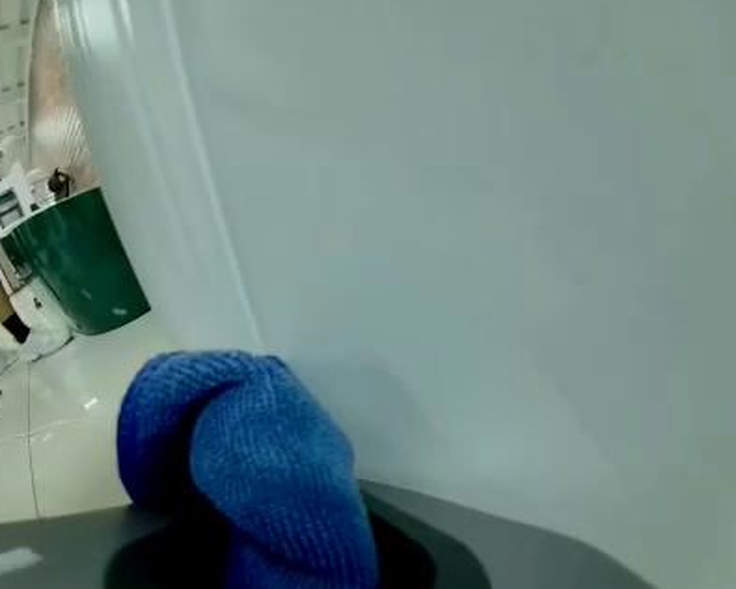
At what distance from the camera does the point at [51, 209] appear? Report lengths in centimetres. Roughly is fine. ~54 centimetres.
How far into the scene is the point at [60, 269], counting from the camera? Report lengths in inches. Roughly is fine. ~25 inches.
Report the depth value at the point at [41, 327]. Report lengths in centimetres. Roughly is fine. ~71 centimetres.
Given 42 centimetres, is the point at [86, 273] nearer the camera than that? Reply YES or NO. NO.
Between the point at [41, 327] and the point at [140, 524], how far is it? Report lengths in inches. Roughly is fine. ~59 inches.
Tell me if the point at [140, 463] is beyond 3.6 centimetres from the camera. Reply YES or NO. YES.
